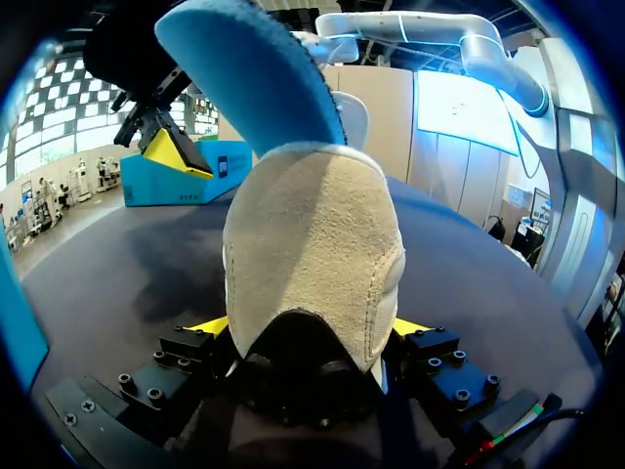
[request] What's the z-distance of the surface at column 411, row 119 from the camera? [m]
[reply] I'd say 1.71 metres.
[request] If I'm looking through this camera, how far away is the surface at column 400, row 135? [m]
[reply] The depth is 1.82 metres.
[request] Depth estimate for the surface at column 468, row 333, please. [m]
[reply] Approximately 0.12 metres.
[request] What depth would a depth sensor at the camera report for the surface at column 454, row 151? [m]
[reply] I'd estimate 1.79 metres.
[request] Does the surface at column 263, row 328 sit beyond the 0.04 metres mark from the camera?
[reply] Yes
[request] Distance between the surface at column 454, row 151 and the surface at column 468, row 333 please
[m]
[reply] Straight line: 2.50 metres.
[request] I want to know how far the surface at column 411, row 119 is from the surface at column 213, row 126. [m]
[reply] approx 4.93 metres
